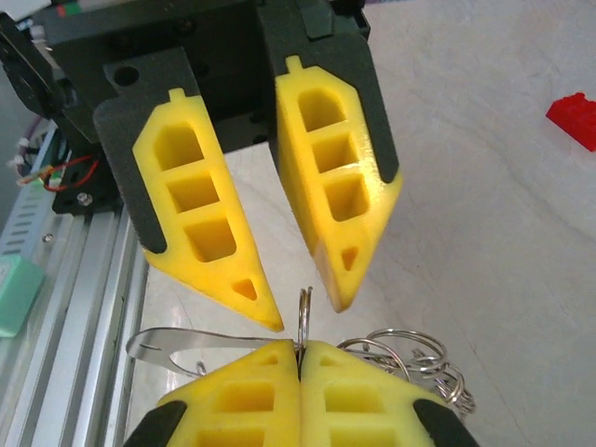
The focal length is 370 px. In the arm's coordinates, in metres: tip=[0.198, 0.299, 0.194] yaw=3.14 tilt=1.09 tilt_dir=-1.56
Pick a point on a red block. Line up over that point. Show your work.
Red block: at (572, 114)
Where the gripper would land: (306, 440)
Gap right in the picture ≈ 0.281 m
Gap up in the picture ≈ 0.283 m
Picture right, in the arm's axes = (cos(yaw), sin(yaw)) = (cos(3.14), sin(3.14)) = (-1.000, 0.002)
Picture up, in the arm's axes = (-sin(yaw), cos(yaw)) = (-0.002, -1.000)
Move = gap right · picture right + gap up · picture up = 0.281 · (-1.000, 0.002) + 0.283 · (-0.002, -1.000) = (-0.282, -0.282) m
New position = tip + move = (0.198, 0.299) + (-0.282, -0.282) = (-0.084, 0.017) m
Distance to move = √((-0.282)² + (-0.282)²) = 0.399 m
Already lined up (within 0.02 m)? 0.399 ≥ 0.02, so no
